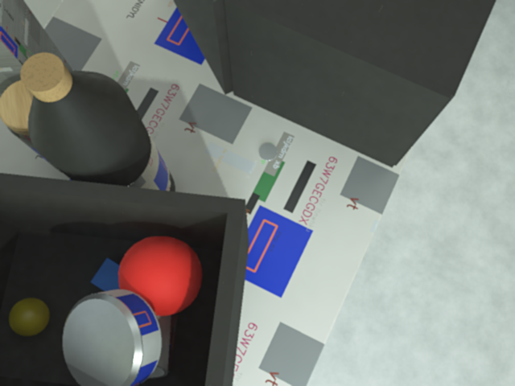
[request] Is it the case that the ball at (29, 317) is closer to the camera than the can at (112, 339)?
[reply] Nope
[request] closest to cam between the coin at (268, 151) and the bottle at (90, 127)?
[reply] bottle
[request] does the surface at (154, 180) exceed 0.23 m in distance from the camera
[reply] Yep
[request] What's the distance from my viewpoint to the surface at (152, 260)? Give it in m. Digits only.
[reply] 0.448
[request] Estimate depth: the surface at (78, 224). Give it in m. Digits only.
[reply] 0.557
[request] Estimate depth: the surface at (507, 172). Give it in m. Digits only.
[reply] 1.298
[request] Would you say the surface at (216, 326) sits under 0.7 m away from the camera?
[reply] Yep
